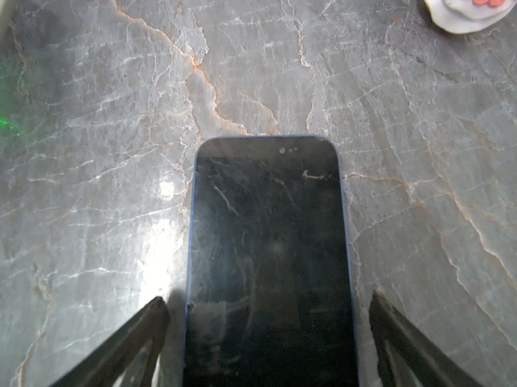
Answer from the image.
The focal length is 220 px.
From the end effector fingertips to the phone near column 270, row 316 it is 0.4 centimetres.
